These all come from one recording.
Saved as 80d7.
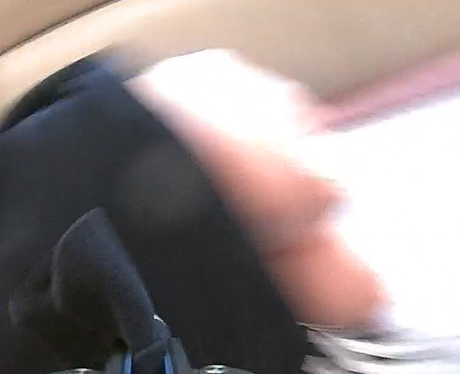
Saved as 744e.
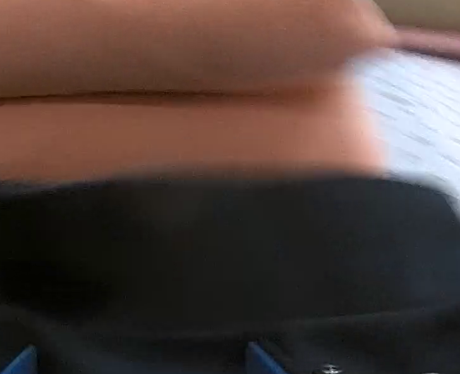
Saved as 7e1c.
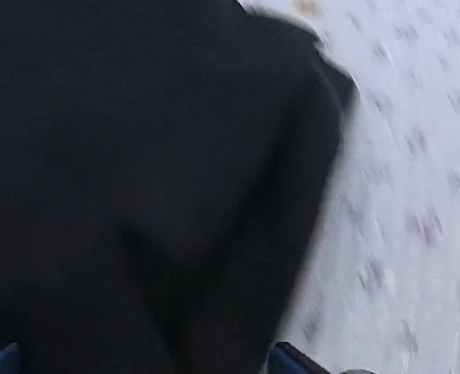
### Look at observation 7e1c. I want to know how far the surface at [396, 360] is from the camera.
It's 18.6 cm away.

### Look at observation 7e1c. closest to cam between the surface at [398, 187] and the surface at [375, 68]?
The surface at [398, 187] is nearer.

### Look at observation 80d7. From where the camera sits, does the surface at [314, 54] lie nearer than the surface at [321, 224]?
no

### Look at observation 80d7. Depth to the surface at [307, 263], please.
33.1 cm.

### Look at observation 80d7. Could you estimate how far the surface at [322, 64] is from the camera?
Looks like 79.2 cm.

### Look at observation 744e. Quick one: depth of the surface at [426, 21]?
About 63.8 cm from the camera.

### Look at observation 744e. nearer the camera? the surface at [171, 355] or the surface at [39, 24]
Should be the surface at [171, 355].

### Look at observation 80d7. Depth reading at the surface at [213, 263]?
Around 28.1 cm.

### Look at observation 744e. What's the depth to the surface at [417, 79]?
The surface at [417, 79] sits about 44.2 cm away.

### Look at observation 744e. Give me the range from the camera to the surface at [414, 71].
Looks like 46.6 cm.

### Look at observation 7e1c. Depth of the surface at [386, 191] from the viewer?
The depth is 24.1 cm.

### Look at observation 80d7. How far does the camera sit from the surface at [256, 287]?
Approximately 28.3 cm.

